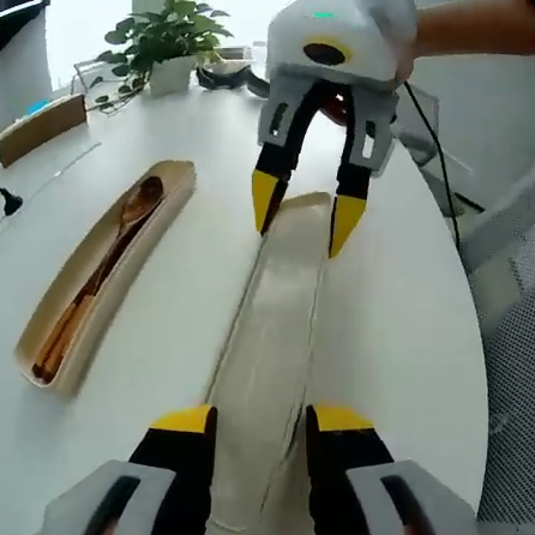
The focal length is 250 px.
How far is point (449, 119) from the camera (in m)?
1.321
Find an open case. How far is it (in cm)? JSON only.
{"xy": [106, 270], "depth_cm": 15.8}
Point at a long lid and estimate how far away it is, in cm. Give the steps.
Position in the image: (277, 324)
Endpoints: (225, 347), (310, 370)
Size in pixels = √((310 − 225)² + (370 − 347)²) = 88 px
Physical size ≈ 5.1 cm
Distance = focal length × physical size ÷ size in pixels = 250 × 5.1 ÷ 88 = 14.5 cm
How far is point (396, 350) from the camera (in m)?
0.155
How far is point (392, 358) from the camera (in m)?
0.152
